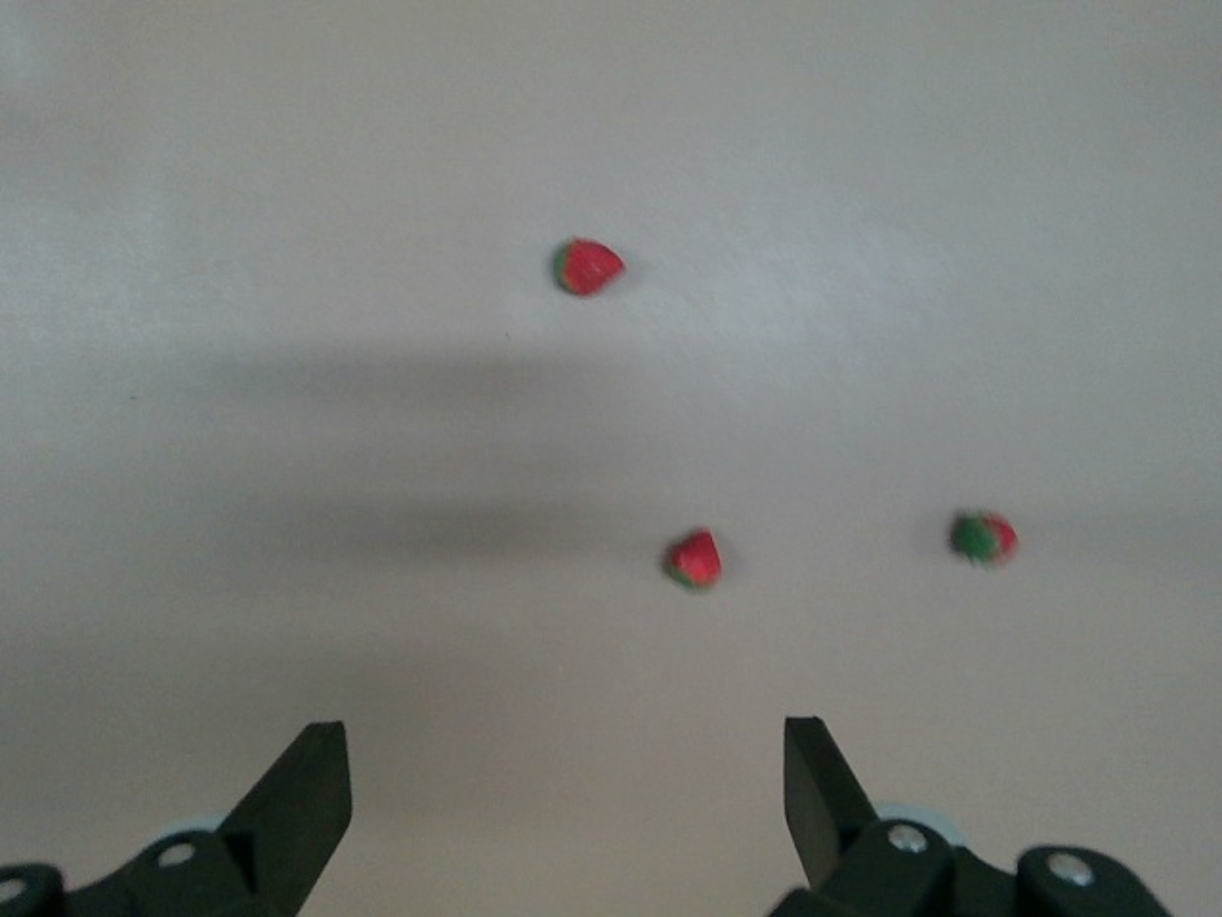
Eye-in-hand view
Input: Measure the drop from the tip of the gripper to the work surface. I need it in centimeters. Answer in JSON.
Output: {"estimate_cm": 29.8}
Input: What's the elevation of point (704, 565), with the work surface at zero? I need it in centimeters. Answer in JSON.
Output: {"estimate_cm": 1.7}
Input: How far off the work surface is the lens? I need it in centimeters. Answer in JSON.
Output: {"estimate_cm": 44.8}
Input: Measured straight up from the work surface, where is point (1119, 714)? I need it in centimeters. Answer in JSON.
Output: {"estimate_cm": 0.0}
